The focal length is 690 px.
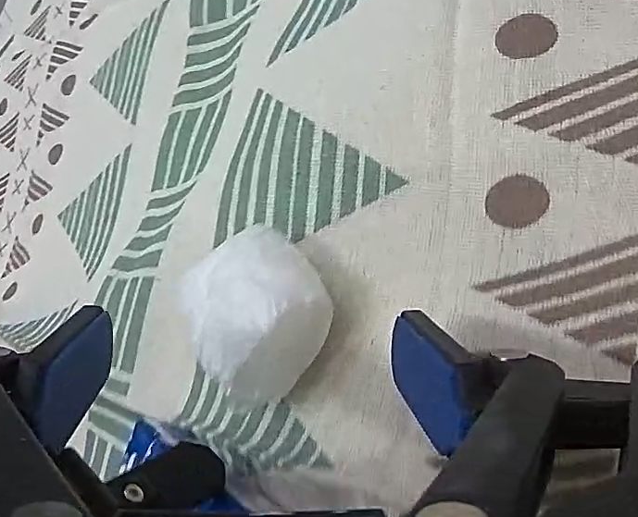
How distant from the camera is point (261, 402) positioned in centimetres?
19.5

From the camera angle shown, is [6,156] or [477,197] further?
[6,156]

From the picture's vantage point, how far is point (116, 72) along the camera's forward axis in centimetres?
36.3

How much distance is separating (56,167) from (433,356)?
340 millimetres

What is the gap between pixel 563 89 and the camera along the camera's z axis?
6.61 inches

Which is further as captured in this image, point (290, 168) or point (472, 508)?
point (290, 168)

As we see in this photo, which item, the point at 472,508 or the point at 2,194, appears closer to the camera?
the point at 472,508

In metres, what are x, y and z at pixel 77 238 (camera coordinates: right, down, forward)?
(-0.128, -0.009, 0.352)

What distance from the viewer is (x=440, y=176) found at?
18.7cm

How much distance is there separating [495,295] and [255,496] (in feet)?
0.284

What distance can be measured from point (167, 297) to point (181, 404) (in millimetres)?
40

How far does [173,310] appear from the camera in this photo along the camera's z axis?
24.3cm

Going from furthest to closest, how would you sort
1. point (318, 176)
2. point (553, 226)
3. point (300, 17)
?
1. point (300, 17)
2. point (318, 176)
3. point (553, 226)

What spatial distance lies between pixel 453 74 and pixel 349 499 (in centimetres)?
12.0

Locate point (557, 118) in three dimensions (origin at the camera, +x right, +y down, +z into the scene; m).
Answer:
(0.062, -0.034, 0.168)

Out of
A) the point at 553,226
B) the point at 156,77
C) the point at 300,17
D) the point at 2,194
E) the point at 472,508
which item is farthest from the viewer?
the point at 2,194

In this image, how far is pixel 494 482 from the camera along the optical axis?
69mm

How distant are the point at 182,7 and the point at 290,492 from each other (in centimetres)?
24.5

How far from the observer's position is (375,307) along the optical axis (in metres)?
0.190

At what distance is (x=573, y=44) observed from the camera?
0.550 ft

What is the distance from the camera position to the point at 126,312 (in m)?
0.269

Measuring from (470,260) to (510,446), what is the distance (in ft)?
0.340

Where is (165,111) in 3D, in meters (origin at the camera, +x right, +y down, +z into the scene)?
(-0.072, -0.068, 0.312)
